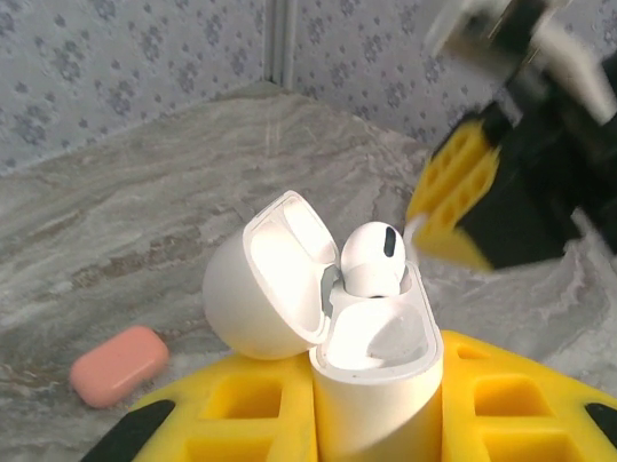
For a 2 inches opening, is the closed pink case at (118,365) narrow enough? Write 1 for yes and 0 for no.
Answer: 1
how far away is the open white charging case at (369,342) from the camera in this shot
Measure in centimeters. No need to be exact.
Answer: 7 centimeters.
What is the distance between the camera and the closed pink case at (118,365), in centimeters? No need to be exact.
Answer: 32 centimeters.
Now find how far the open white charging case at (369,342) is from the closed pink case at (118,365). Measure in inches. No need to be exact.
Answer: 13 inches.
